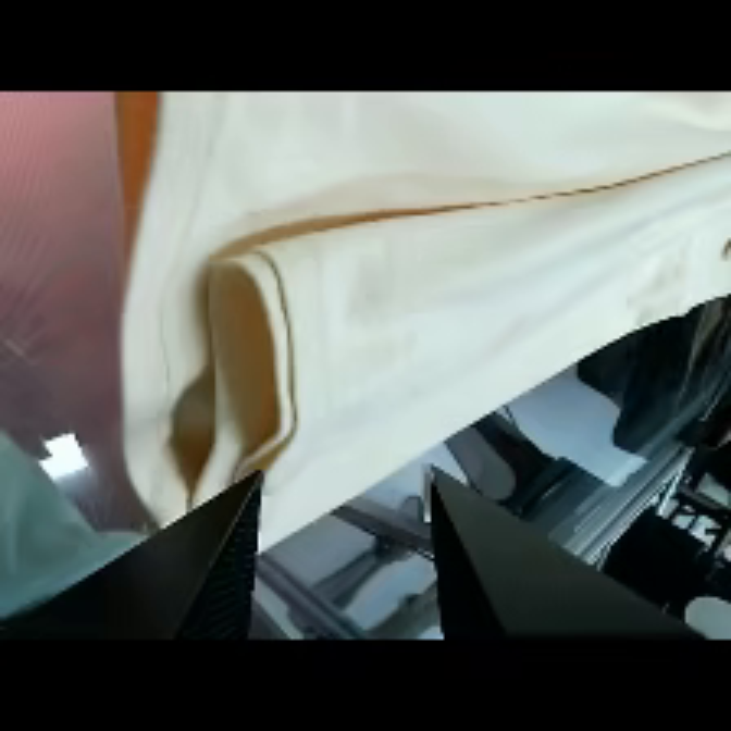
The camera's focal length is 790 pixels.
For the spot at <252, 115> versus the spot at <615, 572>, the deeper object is the spot at <615, 572>.
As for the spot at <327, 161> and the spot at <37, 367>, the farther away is the spot at <327, 161>.
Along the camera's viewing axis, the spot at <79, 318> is 170 mm out.
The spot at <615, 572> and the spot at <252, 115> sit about 782 mm from each other.
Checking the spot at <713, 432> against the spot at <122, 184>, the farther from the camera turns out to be the spot at <713, 432>.
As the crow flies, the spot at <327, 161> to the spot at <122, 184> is 56 mm.
